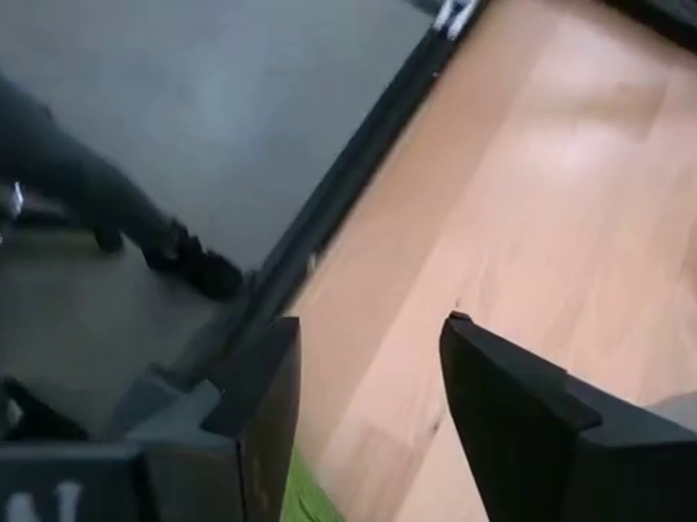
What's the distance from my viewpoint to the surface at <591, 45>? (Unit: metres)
The camera is 0.350 m from the surface at <591, 45>.
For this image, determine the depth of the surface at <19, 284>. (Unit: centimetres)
The surface at <19, 284> sits about 87.1 cm away.
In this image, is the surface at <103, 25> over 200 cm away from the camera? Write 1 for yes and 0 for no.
0
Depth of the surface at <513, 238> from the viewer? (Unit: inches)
11.2 in, roughly.
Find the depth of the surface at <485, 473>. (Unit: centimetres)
About 8.6 cm from the camera.
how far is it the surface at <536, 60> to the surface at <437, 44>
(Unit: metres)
Looks like 0.074 m.
